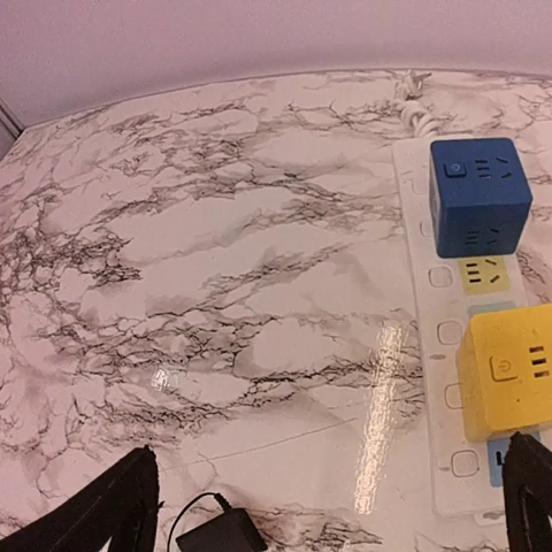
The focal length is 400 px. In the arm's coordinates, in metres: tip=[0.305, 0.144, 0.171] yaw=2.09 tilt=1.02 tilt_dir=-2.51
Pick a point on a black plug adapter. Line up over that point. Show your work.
Black plug adapter: pixel (230, 531)
Going straight down, the gripper lands at: (371, 484)
Gap right in the image ≈ -0.086 m
Gap up in the image ≈ -0.032 m
Image right, in the arm's axes = (cos(yaw), sin(yaw)) = (cos(2.09), sin(2.09)) = (-0.496, 0.868)
Image up, in the arm's axes = (-sin(yaw), cos(yaw)) = (-0.868, -0.496)
Move = gap right * image right + gap up * image up = -0.086 * (-0.496, 0.868) + (-0.032) * (-0.868, -0.496) = (0.070, -0.059) m
New position = tip + move = (0.305, 0.144) + (0.070, -0.059) = (0.375, 0.085) m
Distance to move = sqrt(0.070^2 + (-0.059)^2) = 0.092 m
Lined up already (within 0.02 m)? 0.092 >= 0.02, so no
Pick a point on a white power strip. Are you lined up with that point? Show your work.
White power strip: pixel (460, 462)
Going straight down, the gripper lands at: (371, 484)
Gap right in the image ≈ 0.055 m
Gap up in the image ≈ 0.008 m
Image right, in the arm's axes = (cos(yaw), sin(yaw)) = (cos(2.09), sin(2.09)) = (-0.496, 0.868)
Image up, in the arm's axes = (-sin(yaw), cos(yaw)) = (-0.868, -0.496)
Move = gap right * image right + gap up * image up = 0.055 * (-0.496, 0.868) + 0.008 * (-0.868, -0.496) = (-0.034, 0.044) m
New position = tip + move = (0.305, 0.144) + (-0.034, 0.044) = (0.271, 0.188) m
Distance to move = sqrt((-0.034)^2 + 0.044^2) = 0.056 m
Lined up (within 0.02 m)? 0.056 >= 0.02, so no
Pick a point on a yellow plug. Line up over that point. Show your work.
Yellow plug: pixel (521, 359)
Going straight down, the gripper lands at: (371, 484)
Gap right in the image ≈ 0.082 m
Gap up in the image ≈ 0.049 m
Image right, in the arm's axes = (cos(yaw), sin(yaw)) = (cos(2.09), sin(2.09)) = (-0.496, 0.868)
Image up, in the arm's axes = (-sin(yaw), cos(yaw)) = (-0.868, -0.496)
Move = gap right * image right + gap up * image up = 0.082 * (-0.496, 0.868) + 0.049 * (-0.868, -0.496) = (-0.083, 0.047) m
New position = tip + move = (0.305, 0.144) + (-0.083, 0.047) = (0.222, 0.191) m
Distance to move = sqrt((-0.083)^2 + 0.047^2) = 0.095 m
Lined up already (within 0.02 m)? 0.095 >= 0.02, so no
